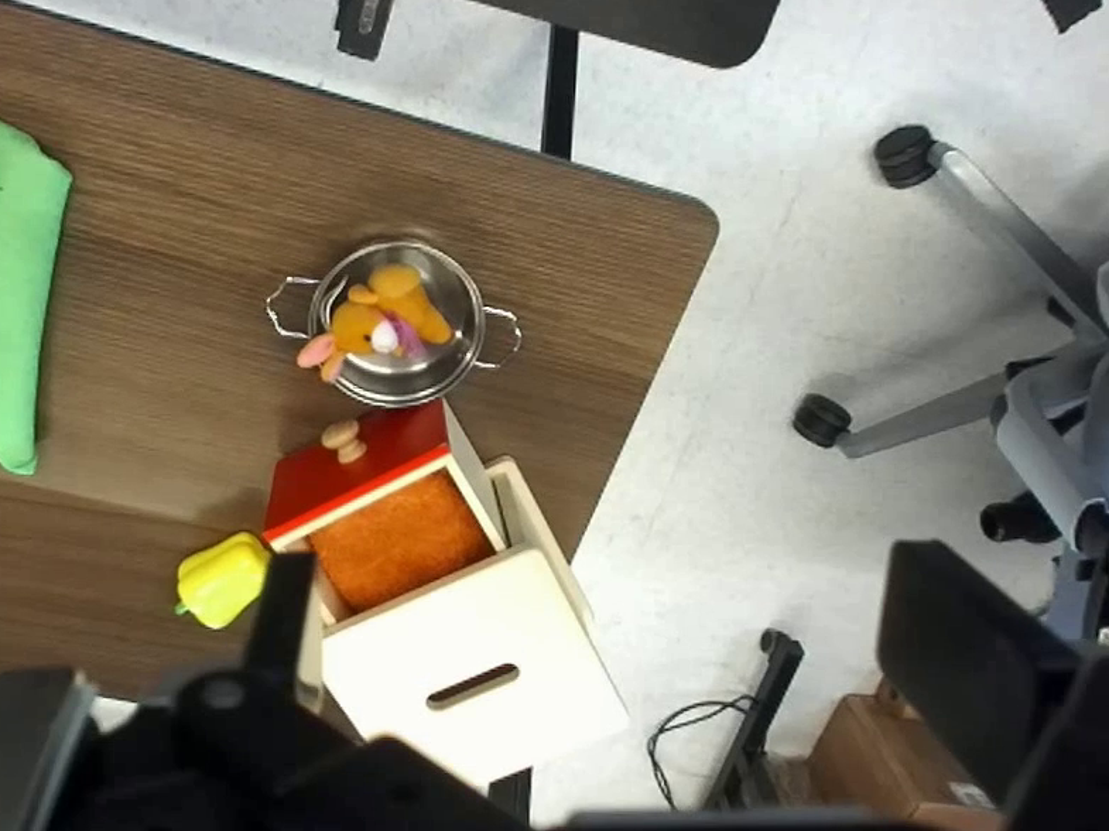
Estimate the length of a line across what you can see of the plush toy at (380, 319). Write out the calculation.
Actual size: about 7.7 cm
Endpoints: (298, 356), (428, 298)
Size in the image = sqrt((428 - 298)^2 + (356 - 298)^2) = 142 px
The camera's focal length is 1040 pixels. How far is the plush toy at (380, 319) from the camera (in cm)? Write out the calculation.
Distance = focal length * actual size / size in the image = 1040 * 7.7 / 142 = 56.4 cm
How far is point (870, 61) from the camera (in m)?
1.22
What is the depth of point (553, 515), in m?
0.67
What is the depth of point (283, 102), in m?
0.54
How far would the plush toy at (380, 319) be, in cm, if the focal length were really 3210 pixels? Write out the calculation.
Distance = focal length * actual size / size in the image = 3210 * 7.7 / 142 = 174.1 cm
